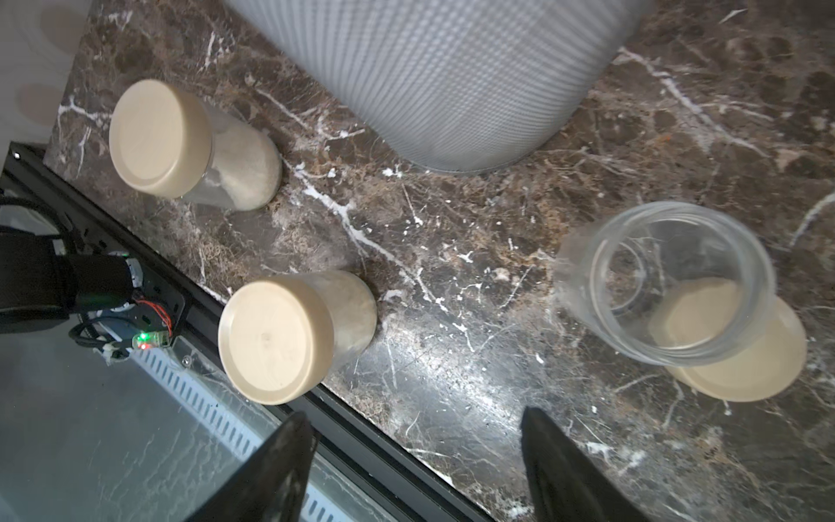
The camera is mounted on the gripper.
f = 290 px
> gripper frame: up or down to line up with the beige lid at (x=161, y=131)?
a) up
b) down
a) up
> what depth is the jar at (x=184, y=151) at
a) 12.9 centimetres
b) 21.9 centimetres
b) 21.9 centimetres
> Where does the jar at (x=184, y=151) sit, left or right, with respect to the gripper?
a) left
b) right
a) left
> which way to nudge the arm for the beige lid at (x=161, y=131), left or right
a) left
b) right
a) left
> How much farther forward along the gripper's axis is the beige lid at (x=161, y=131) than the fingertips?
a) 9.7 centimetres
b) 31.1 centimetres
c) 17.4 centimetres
c) 17.4 centimetres
